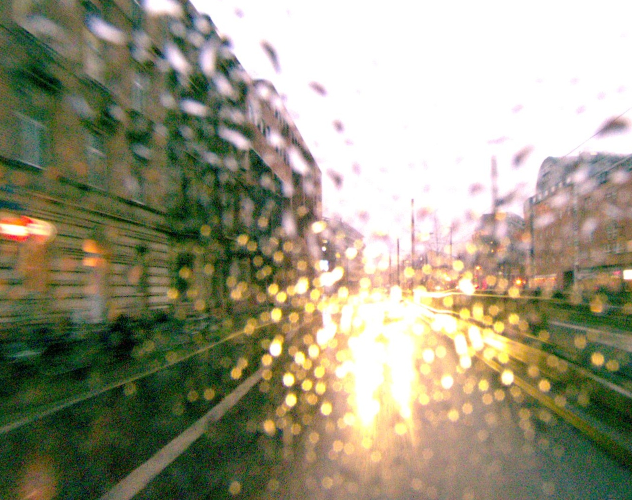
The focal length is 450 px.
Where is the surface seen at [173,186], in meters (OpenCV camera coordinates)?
(-6.71, -2.97, 24.08)

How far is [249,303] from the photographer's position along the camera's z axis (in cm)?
3464

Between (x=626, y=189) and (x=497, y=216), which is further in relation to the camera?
(x=626, y=189)

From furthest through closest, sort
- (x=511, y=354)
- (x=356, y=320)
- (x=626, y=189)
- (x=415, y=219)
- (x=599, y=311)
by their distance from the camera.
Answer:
(x=626, y=189)
(x=415, y=219)
(x=599, y=311)
(x=356, y=320)
(x=511, y=354)

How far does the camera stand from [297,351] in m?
12.8

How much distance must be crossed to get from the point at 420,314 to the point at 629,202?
2047 inches

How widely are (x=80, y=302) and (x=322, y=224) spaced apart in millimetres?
60528

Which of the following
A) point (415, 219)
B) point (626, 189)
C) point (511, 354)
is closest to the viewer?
point (511, 354)

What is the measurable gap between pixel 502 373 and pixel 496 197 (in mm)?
4965

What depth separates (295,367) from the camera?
33.0ft

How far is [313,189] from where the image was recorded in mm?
70020

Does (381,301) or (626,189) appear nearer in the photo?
(381,301)

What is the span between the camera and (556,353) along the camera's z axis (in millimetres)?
6229

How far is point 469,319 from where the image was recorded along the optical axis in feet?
43.1

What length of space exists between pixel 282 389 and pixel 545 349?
176 inches

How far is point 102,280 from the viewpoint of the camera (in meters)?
18.8

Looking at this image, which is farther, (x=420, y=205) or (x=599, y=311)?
(x=420, y=205)

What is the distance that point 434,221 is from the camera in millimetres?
25743

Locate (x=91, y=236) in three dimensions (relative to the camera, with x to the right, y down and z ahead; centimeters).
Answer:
(-773, -38, 1765)

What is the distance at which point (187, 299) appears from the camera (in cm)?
2544

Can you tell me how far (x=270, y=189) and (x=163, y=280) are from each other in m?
23.4

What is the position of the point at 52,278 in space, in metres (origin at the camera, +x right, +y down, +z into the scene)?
(-8.06, 1.00, 15.74)

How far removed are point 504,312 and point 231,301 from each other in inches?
930
